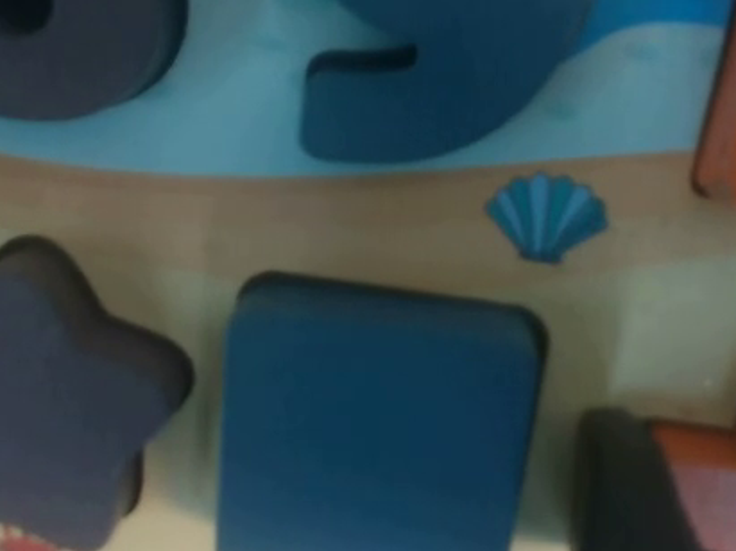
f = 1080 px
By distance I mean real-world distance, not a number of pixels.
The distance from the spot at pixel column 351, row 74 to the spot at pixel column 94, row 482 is 6 centimetres.
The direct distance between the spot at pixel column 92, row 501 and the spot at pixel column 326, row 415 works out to 3 centimetres.
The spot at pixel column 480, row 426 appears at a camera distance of 12 centimetres.
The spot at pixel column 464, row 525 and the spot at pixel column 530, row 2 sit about 6 centimetres from each other.
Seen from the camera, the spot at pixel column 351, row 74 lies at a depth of 11 centimetres.
